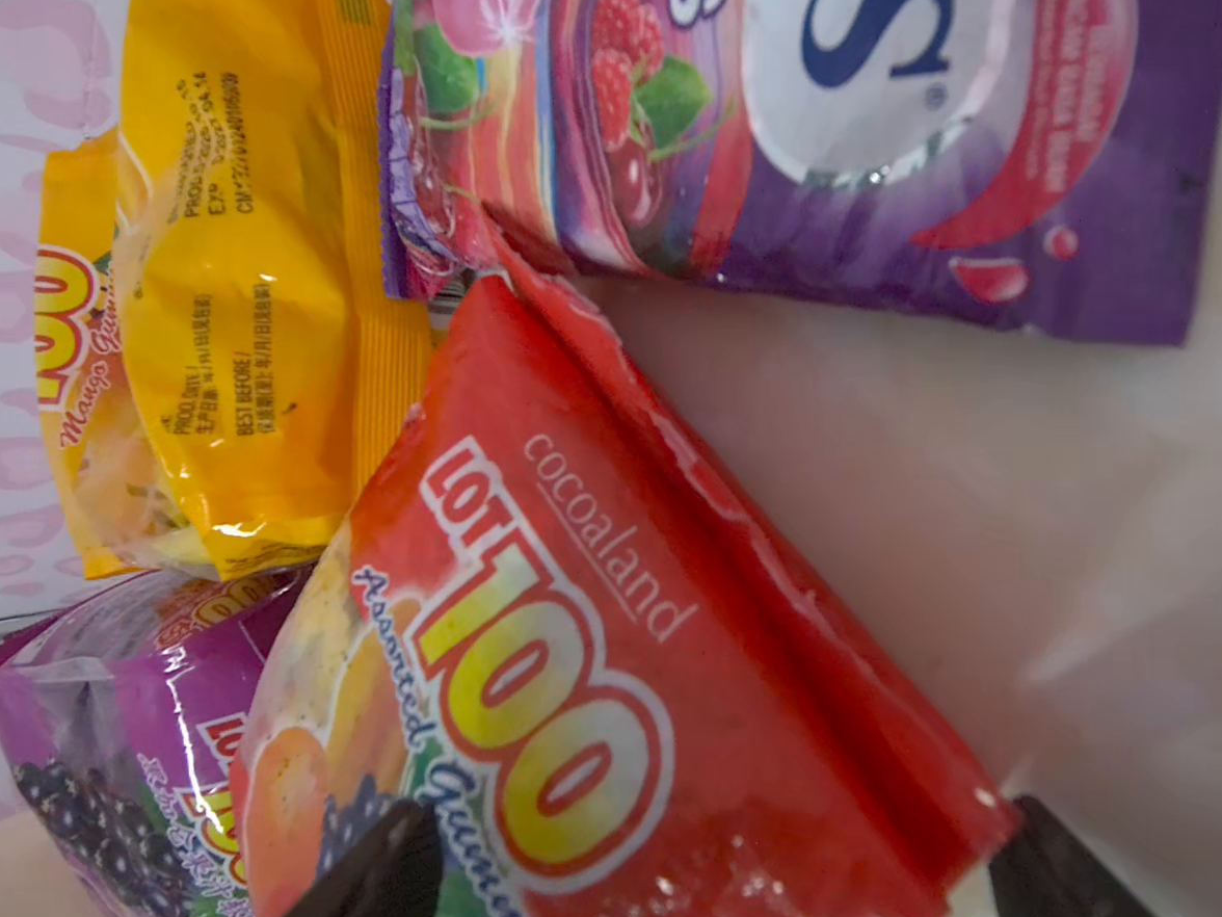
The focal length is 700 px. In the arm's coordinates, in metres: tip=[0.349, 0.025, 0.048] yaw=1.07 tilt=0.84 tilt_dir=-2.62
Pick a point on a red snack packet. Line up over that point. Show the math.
Red snack packet: pixel (564, 653)
Where the gripper would land: (700, 841)
Offset right in the image: about -0.021 m
Offset up in the image: about 0.022 m
Image right, in the arm's axes = (cos(yaw), sin(yaw)) = (cos(1.07), sin(1.07)) = (0.480, 0.877)
Image up, in the arm's axes = (-sin(yaw), cos(yaw)) = (-0.877, 0.480)
Move = offset right * image right + offset up * image up = -0.021 * (0.480, 0.877) + 0.022 * (-0.877, 0.480) = (-0.029, -0.008) m
Target = tip + move = (0.349, 0.025) + (-0.029, -0.008) = (0.320, 0.017) m
Length of the move = sqrt((-0.029)^2 + (-0.008)^2) = 0.030 m
Lined up to begin with (within 0.02 m)? 0.030 >= 0.02, so no
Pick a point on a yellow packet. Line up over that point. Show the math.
Yellow packet: pixel (273, 349)
Where the gripper would land: (700, 841)
Offset right in the image: about -0.112 m
Offset up in the image: about 0.067 m
Image right, in the arm's axes = (cos(yaw), sin(yaw)) = (cos(1.07), sin(1.07)) = (0.480, 0.877)
Image up, in the arm's axes = (-sin(yaw), cos(yaw)) = (-0.877, 0.480)
Move = offset right * image right + offset up * image up = -0.112 * (0.480, 0.877) + 0.067 * (-0.877, 0.480) = (-0.113, -0.066) m
Target = tip + move = (0.349, 0.025) + (-0.113, -0.066) = (0.236, -0.041) m
Length of the move = sqrt((-0.113)^2 + (-0.066)^2) = 0.131 m
Lined up to begin with (within 0.02 m)? 0.131 >= 0.02, so no
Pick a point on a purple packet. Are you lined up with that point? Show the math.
Purple packet: pixel (842, 63)
Where the gripper would land: (700, 841)
Offset right in the image: about 0.012 m
Offset up in the image: about 0.097 m
Image right, in the arm's axes = (cos(yaw), sin(yaw)) = (cos(1.07), sin(1.07)) = (0.480, 0.877)
Image up, in the arm's axes = (-sin(yaw), cos(yaw)) = (-0.877, 0.480)
Move = offset right * image right + offset up * image up = 0.012 * (0.480, 0.877) + 0.097 * (-0.877, 0.480) = (-0.079, 0.057) m
Target = tip + move = (0.349, 0.025) + (-0.079, 0.057) = (0.270, 0.082) m
Length of the move = sqrt((-0.079)^2 + 0.057^2) = 0.097 m
Lined up (within 0.02 m)? 0.097 >= 0.02, so no
